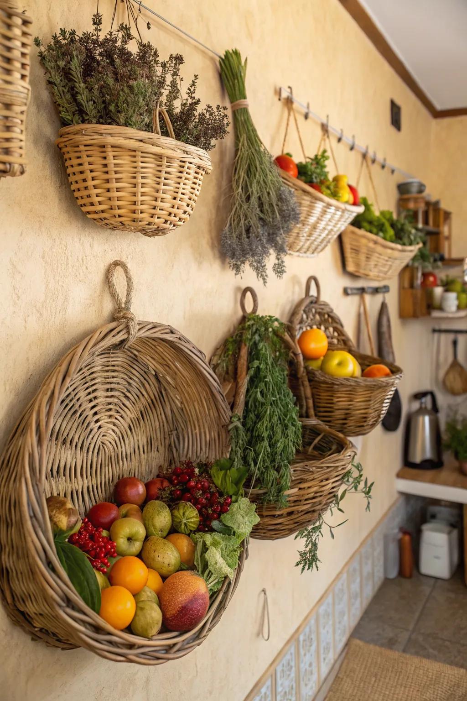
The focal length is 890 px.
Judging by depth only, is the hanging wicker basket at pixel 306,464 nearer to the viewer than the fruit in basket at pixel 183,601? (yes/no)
no
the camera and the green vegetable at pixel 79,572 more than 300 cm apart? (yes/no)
no
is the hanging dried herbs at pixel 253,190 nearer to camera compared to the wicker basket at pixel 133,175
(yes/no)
no
